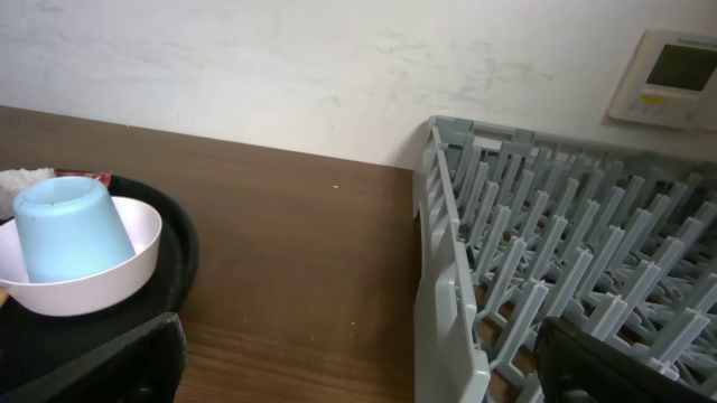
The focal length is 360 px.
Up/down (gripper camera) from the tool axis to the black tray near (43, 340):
Down.
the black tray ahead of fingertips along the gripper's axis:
12.5 centimetres.
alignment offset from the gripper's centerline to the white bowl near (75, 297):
Left: 20.7 centimetres, down: 10.4 centimetres.
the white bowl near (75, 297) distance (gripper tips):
27.0 centimetres.
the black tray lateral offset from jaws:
Left: 23.1 centimetres.
